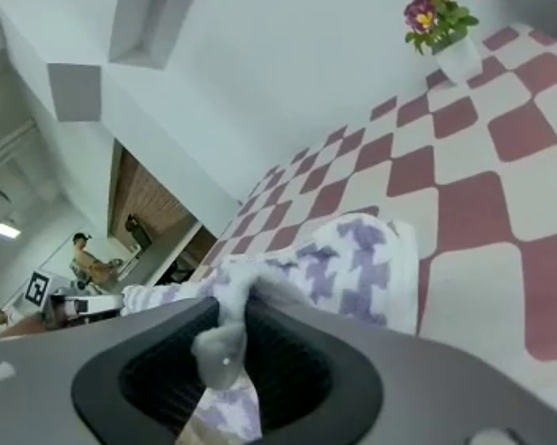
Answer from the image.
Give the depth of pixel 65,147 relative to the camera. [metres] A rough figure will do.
1.71 m
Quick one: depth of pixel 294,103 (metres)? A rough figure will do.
0.65 m
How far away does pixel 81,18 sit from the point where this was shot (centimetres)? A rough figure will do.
47 cm
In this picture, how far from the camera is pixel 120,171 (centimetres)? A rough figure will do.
175 cm
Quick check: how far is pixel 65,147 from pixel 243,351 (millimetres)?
2720 mm
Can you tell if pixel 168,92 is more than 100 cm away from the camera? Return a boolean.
false
